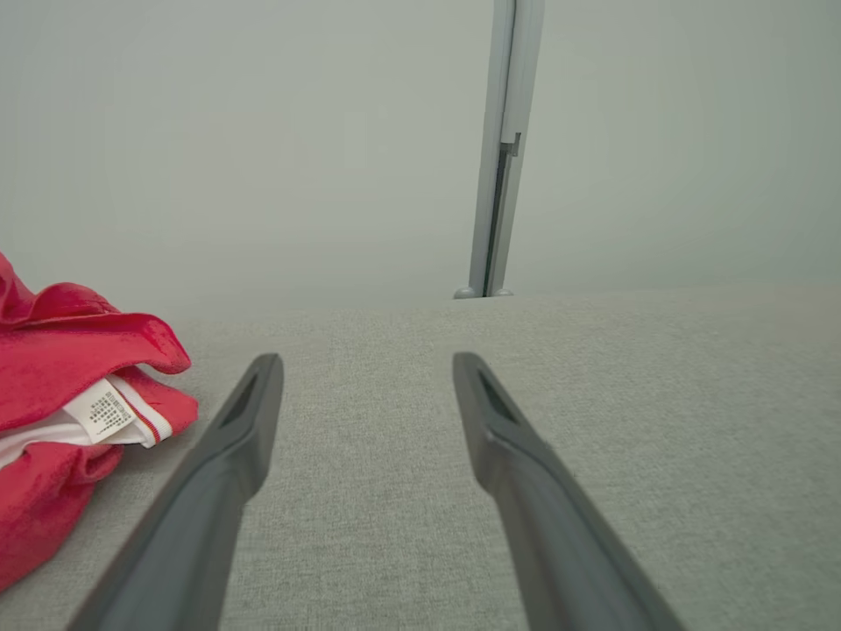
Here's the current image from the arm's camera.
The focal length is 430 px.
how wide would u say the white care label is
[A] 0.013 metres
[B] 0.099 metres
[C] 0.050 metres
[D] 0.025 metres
D

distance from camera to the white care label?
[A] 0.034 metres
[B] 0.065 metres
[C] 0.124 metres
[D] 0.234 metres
D

